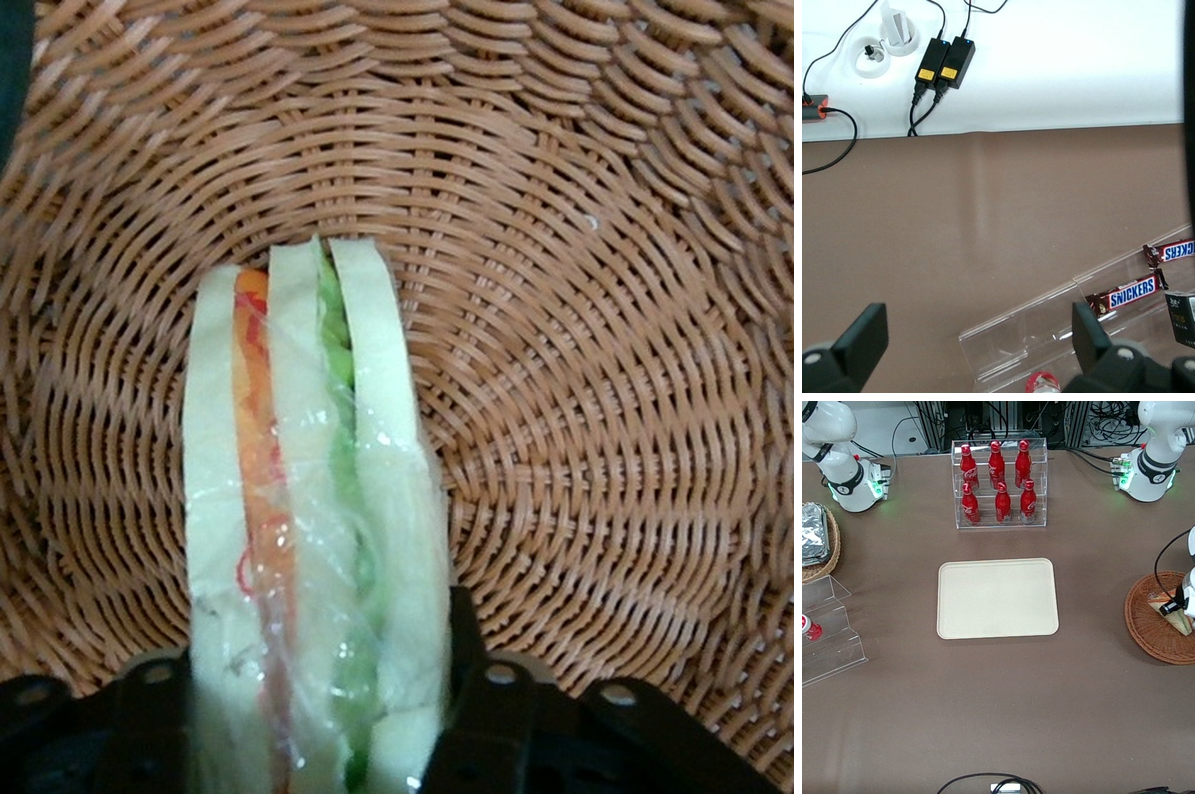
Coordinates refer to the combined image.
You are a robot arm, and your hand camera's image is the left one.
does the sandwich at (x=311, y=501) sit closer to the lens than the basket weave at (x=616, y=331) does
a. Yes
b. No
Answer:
a.
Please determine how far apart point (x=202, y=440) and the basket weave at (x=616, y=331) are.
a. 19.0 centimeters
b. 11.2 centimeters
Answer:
b.
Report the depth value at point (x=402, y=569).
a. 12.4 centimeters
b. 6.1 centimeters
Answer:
a.
